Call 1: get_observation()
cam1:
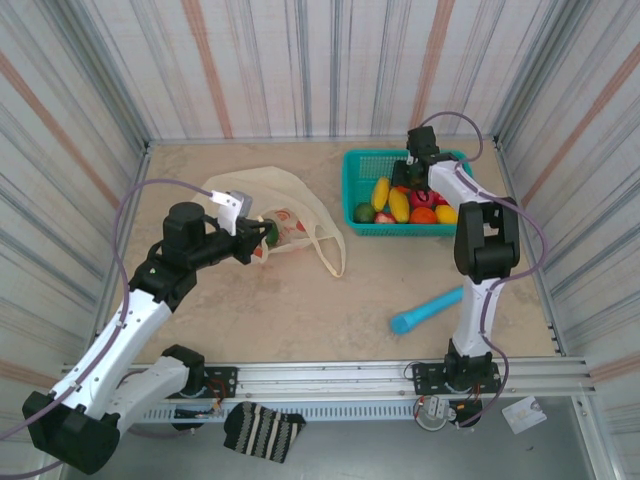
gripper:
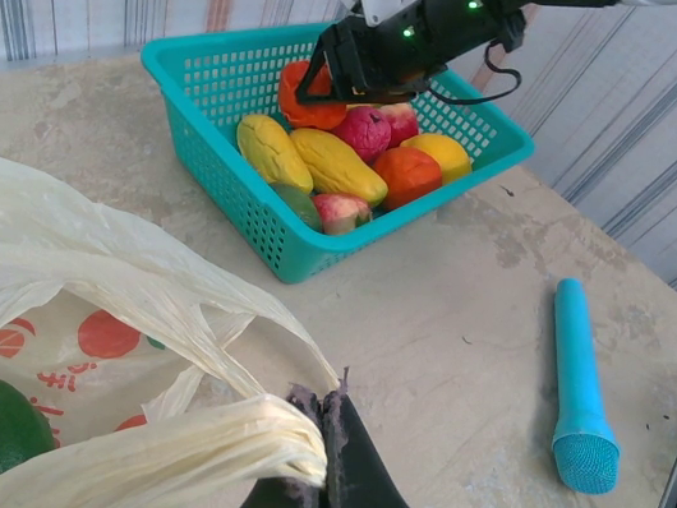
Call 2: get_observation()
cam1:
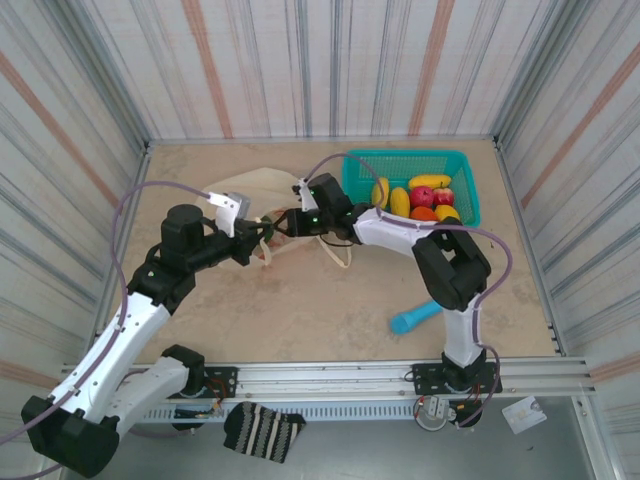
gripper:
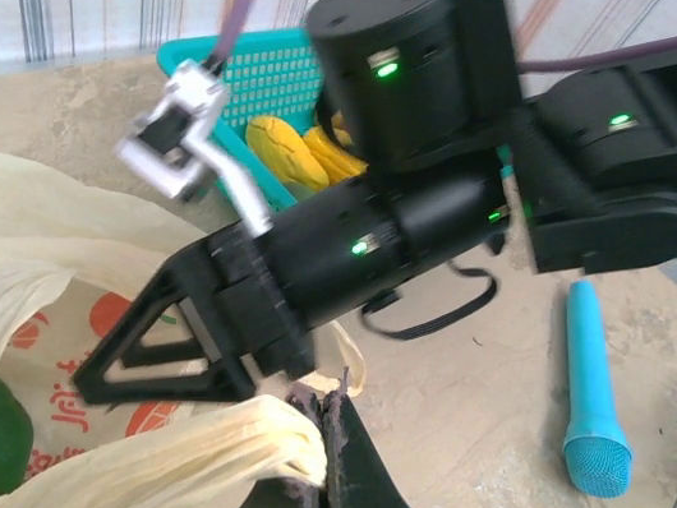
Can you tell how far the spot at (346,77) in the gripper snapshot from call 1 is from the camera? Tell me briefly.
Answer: 43.3 centimetres from the camera.
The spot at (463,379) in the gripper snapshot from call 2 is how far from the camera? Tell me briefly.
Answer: Roughly 44.7 centimetres.
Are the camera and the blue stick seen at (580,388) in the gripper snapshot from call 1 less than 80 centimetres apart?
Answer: Yes.
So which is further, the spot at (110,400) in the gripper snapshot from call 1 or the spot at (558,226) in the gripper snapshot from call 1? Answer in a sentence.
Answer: That's the spot at (558,226) in the gripper snapshot from call 1.
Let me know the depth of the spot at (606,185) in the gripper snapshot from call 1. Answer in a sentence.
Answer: It's roughly 73.5 centimetres from the lens.
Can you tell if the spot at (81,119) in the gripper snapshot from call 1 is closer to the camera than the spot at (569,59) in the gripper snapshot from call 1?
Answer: Yes.
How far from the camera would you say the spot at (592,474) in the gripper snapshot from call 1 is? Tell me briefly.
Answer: Estimated at 39.5 centimetres.
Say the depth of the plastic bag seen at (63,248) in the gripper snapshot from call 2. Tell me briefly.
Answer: About 27.1 centimetres from the camera.
